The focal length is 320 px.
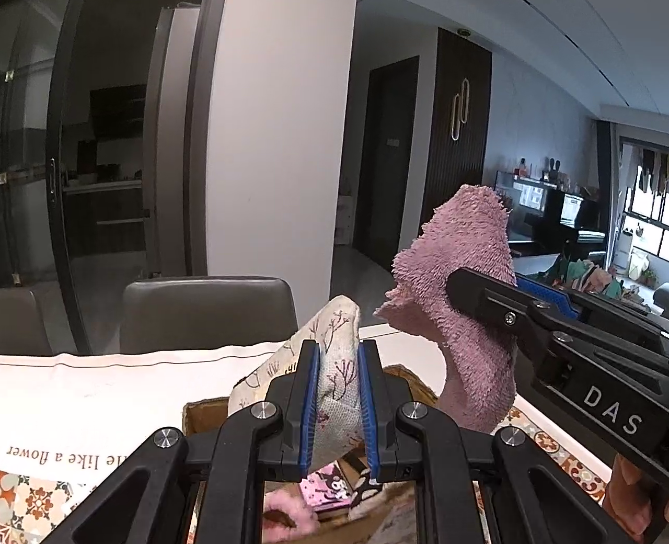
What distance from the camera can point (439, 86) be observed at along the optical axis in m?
2.158

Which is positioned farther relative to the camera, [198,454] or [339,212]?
[339,212]

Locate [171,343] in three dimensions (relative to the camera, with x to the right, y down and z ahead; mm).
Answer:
(-318, 140, 560)

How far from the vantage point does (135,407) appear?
389 mm

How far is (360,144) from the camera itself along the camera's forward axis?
3.418m

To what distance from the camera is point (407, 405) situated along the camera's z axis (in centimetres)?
8.1

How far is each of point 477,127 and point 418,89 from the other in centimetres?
61.3

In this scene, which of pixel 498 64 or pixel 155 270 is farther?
pixel 498 64

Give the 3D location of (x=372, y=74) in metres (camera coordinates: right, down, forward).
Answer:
(0.410, -2.163, 3.027)

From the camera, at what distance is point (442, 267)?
13.7 cm

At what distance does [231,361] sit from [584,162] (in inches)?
186.63

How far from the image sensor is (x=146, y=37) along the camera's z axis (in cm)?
211.8

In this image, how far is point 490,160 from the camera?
2.611m

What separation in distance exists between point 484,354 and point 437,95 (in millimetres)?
2624

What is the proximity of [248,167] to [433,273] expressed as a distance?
122.6 centimetres

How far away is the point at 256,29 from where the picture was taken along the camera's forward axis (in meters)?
1.000

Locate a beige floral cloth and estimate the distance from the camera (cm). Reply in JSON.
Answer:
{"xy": [337, 362], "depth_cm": 11.2}

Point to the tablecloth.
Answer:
(54, 456)
